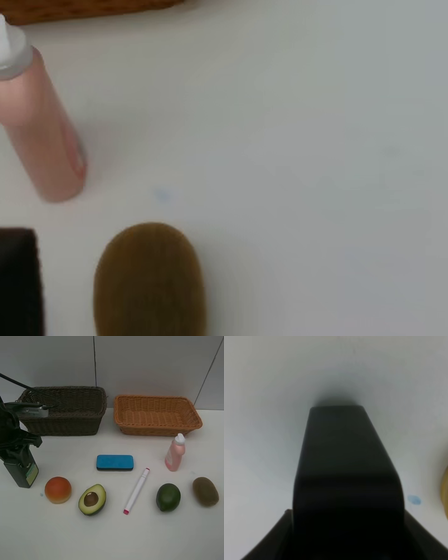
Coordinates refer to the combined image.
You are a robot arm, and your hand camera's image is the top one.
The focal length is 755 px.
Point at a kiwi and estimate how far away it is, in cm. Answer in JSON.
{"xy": [147, 292], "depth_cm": 36.6}
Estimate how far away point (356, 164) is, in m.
0.443
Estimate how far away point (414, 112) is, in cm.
46.4
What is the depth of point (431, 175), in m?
0.434
